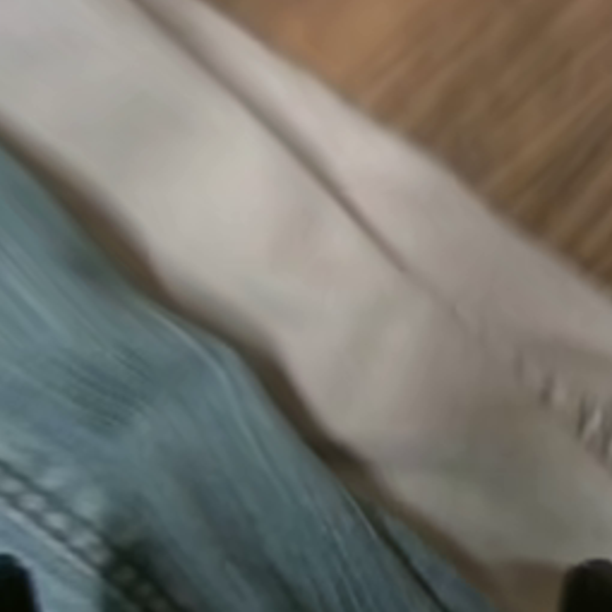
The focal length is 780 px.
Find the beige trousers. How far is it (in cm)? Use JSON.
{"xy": [327, 248], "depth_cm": 13.3}
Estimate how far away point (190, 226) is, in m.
0.13
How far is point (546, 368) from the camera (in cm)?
12.7
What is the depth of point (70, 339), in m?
0.13
